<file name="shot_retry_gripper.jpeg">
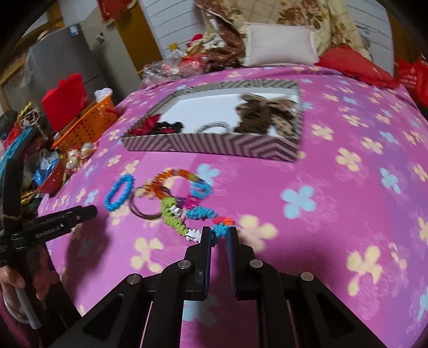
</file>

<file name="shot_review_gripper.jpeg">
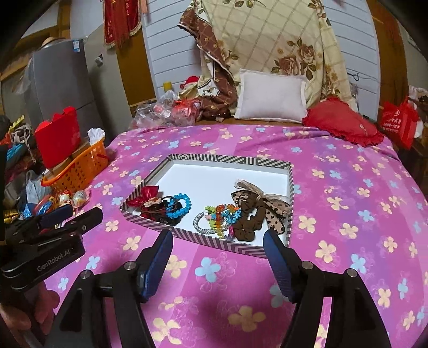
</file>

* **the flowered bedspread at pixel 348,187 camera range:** 31 centimeters
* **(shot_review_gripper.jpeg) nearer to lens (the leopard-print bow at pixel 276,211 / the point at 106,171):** the leopard-print bow at pixel 276,211
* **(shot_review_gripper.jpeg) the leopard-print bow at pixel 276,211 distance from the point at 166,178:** 29 centimeters
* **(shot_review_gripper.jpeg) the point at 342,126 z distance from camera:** 51 centimeters
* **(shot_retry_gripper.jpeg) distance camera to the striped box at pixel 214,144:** 21 centimeters
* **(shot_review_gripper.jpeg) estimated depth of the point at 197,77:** 96 centimeters
